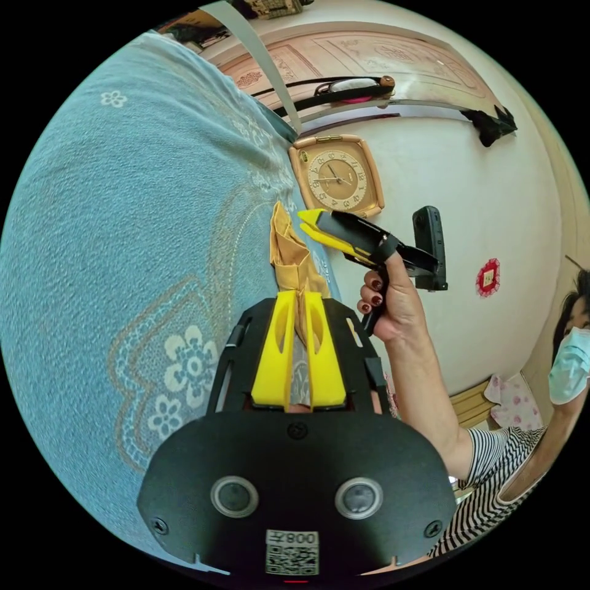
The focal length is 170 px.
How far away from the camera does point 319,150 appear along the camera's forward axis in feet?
2.185

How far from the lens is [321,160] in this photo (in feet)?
2.273

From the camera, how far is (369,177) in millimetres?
740

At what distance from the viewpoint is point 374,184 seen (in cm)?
74.6

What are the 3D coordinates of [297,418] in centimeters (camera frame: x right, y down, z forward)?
(0.0, 4.0, 5.1)

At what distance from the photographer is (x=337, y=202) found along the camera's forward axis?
0.811 metres

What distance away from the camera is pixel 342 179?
0.749 metres

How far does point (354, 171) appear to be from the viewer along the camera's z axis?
2.385 feet

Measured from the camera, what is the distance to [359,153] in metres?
0.676

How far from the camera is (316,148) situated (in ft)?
2.157
